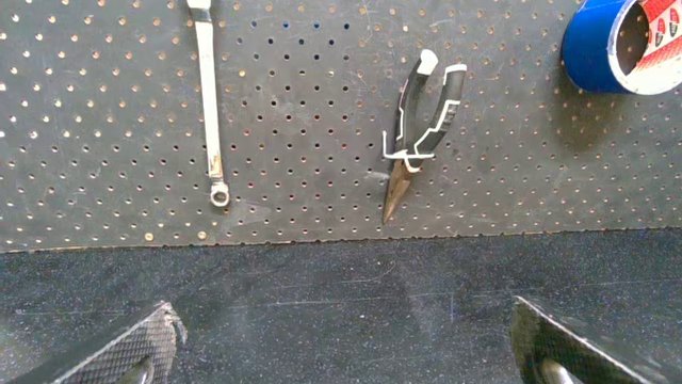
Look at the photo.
The along-axis distance from the fingertips to the pliers at pixel (440,121) works out to 21.4 cm.
To point right at the wrench at pixel (208,97), I need to shift 12.1 cm to the left and 1.6 cm up.
In the photo, the pliers at pixel (440,121) is found to the right of the gripper.
Measured along the approach axis, the fingertips are short of the wrench at pixel (208,97) by 22.1 cm.
